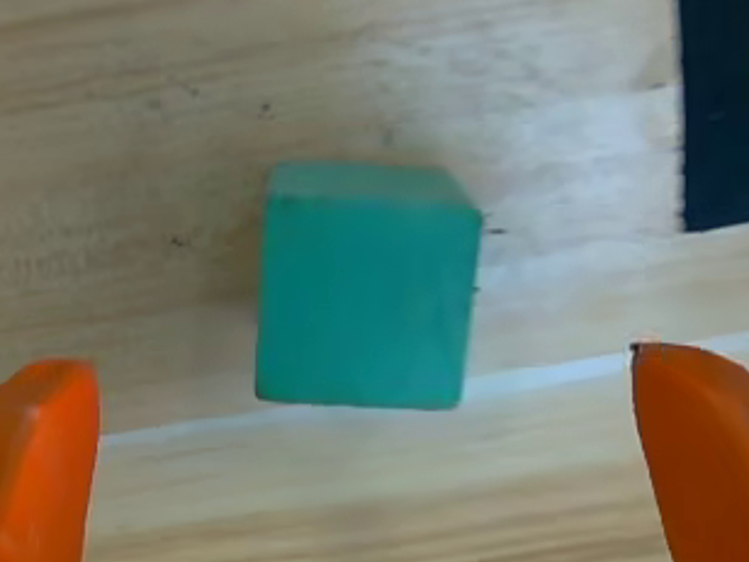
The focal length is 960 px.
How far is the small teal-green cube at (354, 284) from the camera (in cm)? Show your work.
Real size ≈ 4.0 cm
Edges: (260, 280), (476, 291)
Apparent size = √((476 − 260)² + (291 − 280)²) = 216 px
Depth = focal length × real size / apparent size = 960 × 4.0 / 216 = 17.8 cm
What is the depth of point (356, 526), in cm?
24.2
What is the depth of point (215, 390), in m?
0.230
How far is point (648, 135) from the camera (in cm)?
20.9
